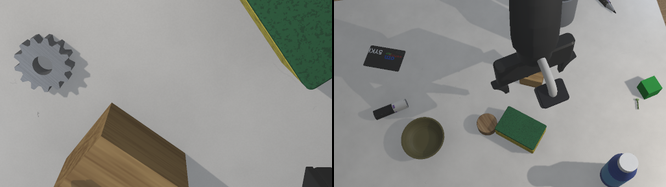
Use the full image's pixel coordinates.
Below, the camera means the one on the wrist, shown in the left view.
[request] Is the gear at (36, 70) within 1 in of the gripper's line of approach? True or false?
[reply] False
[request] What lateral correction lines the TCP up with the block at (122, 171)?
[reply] 1.0 cm to the left
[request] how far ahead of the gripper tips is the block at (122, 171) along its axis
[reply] 2.8 cm
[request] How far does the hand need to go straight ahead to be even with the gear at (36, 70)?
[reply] 5.4 cm
